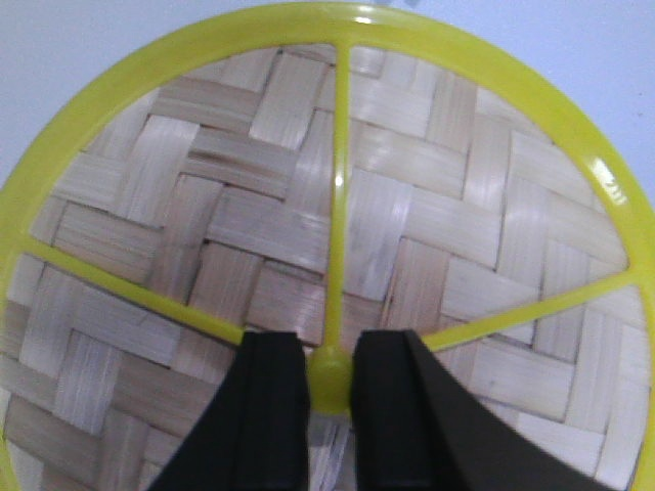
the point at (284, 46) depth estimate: 156 mm.
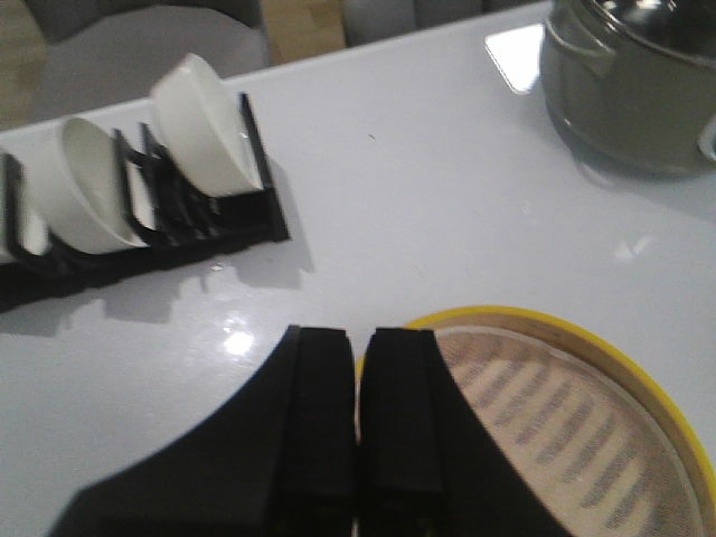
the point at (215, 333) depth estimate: 477 mm.
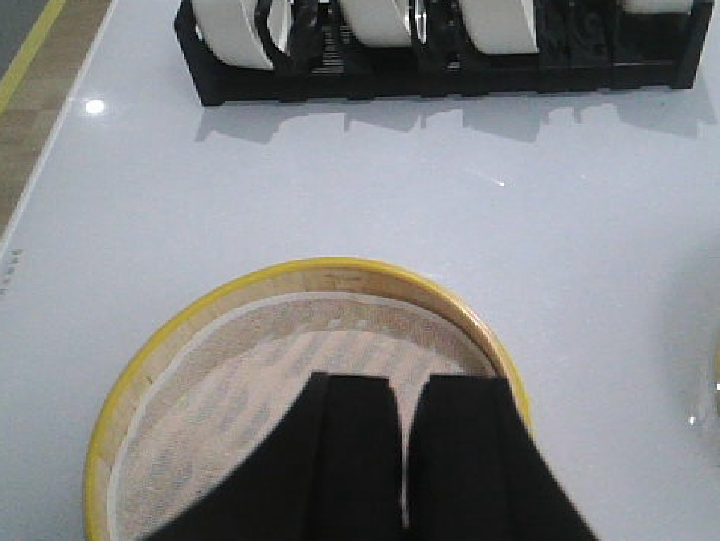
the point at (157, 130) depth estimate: 616 mm.
